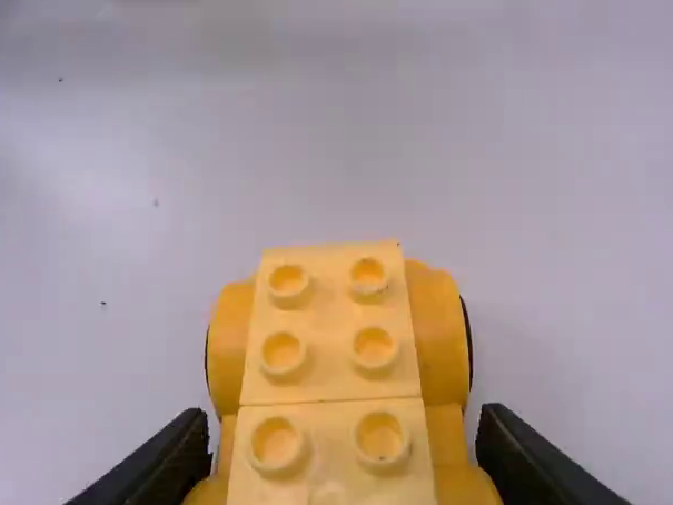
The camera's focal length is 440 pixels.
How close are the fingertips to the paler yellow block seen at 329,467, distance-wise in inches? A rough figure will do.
1 inch

